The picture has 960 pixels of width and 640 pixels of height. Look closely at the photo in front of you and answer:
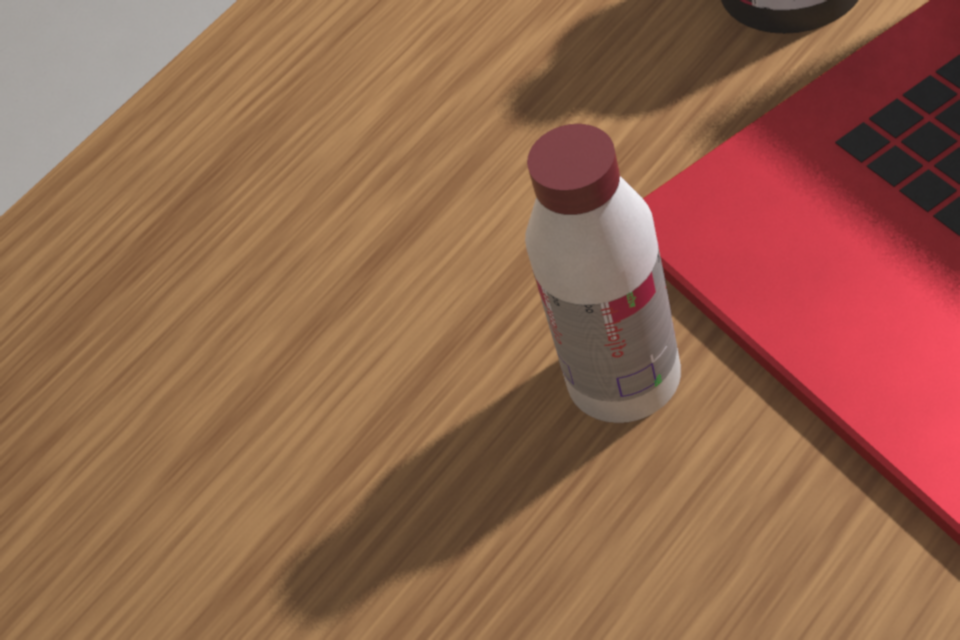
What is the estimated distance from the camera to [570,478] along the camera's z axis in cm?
60.9

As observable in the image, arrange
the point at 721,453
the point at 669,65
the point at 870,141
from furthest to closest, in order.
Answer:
the point at 669,65, the point at 870,141, the point at 721,453

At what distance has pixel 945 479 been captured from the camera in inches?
22.11

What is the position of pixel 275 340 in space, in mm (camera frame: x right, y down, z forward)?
(-88, 9, 681)

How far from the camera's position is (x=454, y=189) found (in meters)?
0.712

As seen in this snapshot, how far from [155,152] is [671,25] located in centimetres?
25.6

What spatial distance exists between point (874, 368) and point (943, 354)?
0.026 metres

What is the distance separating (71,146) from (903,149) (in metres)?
1.473

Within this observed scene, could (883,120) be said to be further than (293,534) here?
Yes

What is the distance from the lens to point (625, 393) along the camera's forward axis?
603 mm

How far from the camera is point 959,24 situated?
69.1 cm

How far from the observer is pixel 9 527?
0.651 metres

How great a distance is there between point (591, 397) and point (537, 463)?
0.034 metres

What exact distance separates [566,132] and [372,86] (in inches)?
9.65

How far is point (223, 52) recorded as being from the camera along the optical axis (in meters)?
0.802

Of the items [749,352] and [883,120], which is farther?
[883,120]

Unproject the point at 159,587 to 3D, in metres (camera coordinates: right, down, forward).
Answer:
(-0.126, 0.105, 0.618)

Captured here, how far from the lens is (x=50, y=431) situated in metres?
0.677

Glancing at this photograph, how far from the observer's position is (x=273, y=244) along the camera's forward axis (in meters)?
0.715

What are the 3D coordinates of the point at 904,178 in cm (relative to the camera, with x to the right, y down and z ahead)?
(17.4, -5.8, 64.6)

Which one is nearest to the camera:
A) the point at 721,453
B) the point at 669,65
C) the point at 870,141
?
the point at 721,453

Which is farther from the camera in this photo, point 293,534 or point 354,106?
point 354,106

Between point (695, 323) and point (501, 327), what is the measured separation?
81mm
